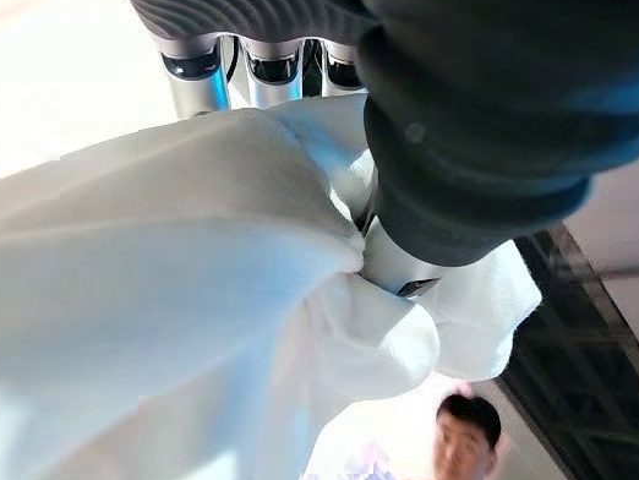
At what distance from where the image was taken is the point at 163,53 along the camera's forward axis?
106 mm

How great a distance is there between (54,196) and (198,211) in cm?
3.1

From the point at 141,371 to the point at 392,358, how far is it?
0.057 meters

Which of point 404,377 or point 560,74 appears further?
point 404,377

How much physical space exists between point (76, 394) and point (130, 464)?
2.1 centimetres

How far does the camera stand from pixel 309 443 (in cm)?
11.1

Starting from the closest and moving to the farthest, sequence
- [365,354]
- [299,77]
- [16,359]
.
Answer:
[16,359], [365,354], [299,77]

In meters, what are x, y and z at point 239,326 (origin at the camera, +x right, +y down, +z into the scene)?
(-0.017, 0.019, 0.083)

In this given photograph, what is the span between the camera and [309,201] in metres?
0.087

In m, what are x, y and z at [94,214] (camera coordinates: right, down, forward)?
(-0.046, -0.005, 0.077)

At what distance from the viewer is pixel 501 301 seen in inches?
4.43

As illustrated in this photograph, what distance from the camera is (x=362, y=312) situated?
96 millimetres

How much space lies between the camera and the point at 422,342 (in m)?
0.096

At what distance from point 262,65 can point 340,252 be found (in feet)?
0.216

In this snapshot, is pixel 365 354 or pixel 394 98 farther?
pixel 365 354

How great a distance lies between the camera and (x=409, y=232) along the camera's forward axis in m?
0.085

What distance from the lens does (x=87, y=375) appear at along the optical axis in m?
0.074

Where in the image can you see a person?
[459,441]
